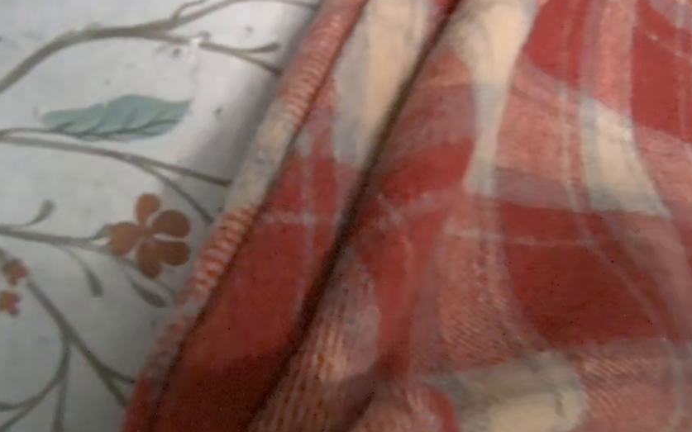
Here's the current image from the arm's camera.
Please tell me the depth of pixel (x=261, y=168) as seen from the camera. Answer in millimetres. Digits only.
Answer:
113
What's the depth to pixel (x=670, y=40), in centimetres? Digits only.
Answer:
26.1
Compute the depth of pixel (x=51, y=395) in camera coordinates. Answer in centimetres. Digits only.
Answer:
8.9
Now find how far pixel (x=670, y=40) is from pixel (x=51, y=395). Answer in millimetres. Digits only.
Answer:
276
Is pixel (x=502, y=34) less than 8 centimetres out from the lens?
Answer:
nope
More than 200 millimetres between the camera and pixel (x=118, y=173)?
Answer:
nope
